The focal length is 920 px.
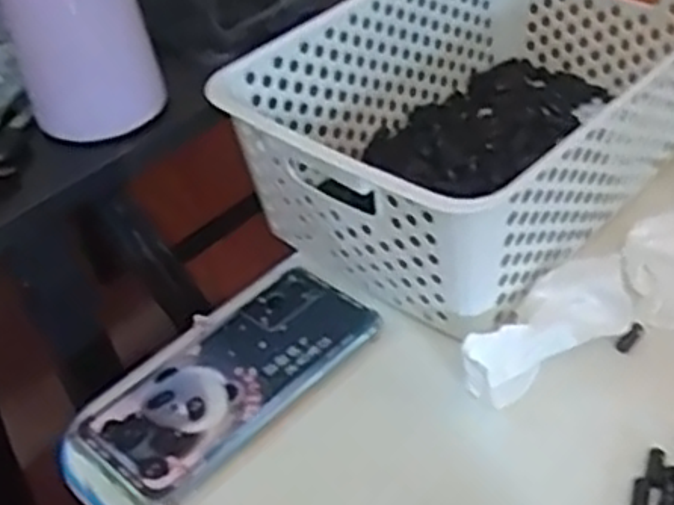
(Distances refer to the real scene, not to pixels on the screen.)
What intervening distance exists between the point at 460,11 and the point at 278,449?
1.267 feet

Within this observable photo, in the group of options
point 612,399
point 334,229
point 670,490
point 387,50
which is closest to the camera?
point 670,490

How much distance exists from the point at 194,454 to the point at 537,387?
7.18 inches

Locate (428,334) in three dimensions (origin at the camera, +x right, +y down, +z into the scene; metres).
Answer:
(0.053, 0.047, 0.529)

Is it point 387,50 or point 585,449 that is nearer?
point 585,449

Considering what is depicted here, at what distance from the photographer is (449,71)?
713 millimetres

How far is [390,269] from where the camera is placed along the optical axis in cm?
52.2

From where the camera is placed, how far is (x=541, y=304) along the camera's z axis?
512 millimetres

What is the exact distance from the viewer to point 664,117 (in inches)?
25.81

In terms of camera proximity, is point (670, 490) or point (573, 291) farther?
point (573, 291)

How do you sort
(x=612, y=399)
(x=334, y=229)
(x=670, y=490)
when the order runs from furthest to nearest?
(x=334, y=229) → (x=612, y=399) → (x=670, y=490)

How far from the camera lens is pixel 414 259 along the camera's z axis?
497 millimetres

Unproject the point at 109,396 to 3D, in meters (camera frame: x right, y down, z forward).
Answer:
(-0.124, 0.079, 0.517)

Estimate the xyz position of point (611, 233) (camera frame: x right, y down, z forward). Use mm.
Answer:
(174, -12, 575)

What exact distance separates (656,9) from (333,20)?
24.0 centimetres

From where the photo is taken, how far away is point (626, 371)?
49.2cm

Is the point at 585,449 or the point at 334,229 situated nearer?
the point at 585,449

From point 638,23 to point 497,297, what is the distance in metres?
0.290

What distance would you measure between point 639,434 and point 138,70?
1.140ft

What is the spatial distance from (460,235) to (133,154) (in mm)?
203

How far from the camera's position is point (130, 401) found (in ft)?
1.664

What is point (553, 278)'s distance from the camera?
511 millimetres

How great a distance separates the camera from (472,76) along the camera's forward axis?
0.733m
